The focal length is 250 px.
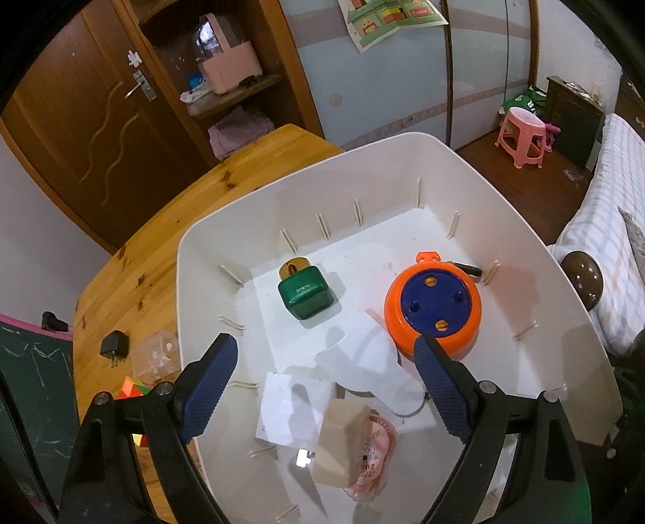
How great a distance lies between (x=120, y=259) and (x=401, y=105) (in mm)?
1098

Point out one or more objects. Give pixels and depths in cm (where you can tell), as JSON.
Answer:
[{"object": "black charger", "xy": [115, 347]}, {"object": "pink packet", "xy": [373, 456], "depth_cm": 13.7}, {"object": "clear plastic box", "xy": [155, 357]}, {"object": "wooden table", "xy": [169, 242], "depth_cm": 34.9}, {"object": "white bin", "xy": [464, 169], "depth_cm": 16.3}, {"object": "coloured cube", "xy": [131, 393]}]

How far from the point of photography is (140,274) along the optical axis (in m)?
0.334

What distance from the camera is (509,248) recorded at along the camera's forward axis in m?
0.147

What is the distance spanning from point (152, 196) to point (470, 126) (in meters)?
1.928

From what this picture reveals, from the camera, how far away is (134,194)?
1047mm

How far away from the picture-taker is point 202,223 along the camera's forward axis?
0.199m

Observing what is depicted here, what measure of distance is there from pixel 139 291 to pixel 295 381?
312 millimetres

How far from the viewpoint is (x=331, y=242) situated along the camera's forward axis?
10.22 inches

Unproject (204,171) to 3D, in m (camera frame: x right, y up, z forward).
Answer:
(-0.679, 0.565, 1.225)

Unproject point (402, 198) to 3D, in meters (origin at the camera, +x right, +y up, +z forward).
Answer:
(0.085, 0.076, 0.248)

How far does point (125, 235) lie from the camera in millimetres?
1155

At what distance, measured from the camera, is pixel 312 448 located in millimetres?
139

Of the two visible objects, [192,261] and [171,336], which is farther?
[171,336]

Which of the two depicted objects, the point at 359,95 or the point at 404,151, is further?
the point at 359,95

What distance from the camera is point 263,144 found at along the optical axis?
423 millimetres

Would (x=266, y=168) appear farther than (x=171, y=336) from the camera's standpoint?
Yes
